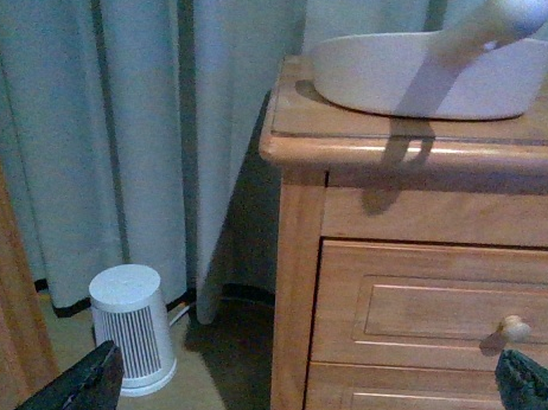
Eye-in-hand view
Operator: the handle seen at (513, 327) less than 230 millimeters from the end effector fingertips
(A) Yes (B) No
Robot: B
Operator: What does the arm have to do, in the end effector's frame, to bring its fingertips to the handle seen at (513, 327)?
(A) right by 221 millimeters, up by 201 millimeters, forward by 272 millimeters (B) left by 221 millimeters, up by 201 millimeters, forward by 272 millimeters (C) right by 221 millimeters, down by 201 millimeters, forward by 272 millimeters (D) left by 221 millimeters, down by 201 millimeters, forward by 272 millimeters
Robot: C
